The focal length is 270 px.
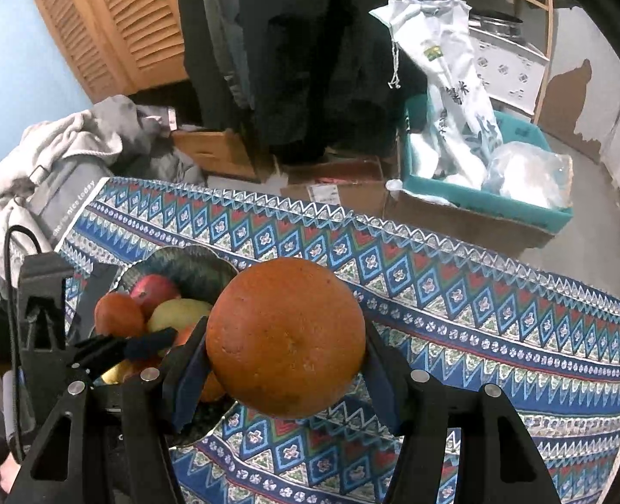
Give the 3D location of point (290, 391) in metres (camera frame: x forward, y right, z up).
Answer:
(0.077, -0.005, -0.045)

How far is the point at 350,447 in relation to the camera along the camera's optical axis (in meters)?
0.20

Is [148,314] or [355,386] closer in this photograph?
[355,386]

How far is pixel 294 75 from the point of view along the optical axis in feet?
1.31

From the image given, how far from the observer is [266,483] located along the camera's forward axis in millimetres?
172

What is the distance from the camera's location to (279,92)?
0.42m

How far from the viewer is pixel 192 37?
1.261 ft

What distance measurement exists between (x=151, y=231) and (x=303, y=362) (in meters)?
0.40

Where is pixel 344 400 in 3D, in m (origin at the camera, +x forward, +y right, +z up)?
(0.219, 0.034, -0.137)

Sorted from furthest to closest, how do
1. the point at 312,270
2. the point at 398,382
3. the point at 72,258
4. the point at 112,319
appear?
the point at 72,258, the point at 112,319, the point at 312,270, the point at 398,382

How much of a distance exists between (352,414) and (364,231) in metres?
0.19

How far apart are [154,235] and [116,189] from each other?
18.9 centimetres

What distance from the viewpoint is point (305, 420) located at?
207 millimetres

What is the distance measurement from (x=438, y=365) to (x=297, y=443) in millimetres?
158

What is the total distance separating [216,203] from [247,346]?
12.80 inches

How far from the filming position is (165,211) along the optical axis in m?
0.39

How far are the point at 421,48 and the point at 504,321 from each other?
383mm

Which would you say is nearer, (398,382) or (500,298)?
(398,382)

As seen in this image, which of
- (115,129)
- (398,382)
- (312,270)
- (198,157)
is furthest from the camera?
(198,157)

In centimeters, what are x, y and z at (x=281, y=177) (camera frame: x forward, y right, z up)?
(89.5, -9.7, 25.8)

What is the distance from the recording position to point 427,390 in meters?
0.07

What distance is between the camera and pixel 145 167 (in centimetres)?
72.7

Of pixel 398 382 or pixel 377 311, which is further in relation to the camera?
pixel 377 311
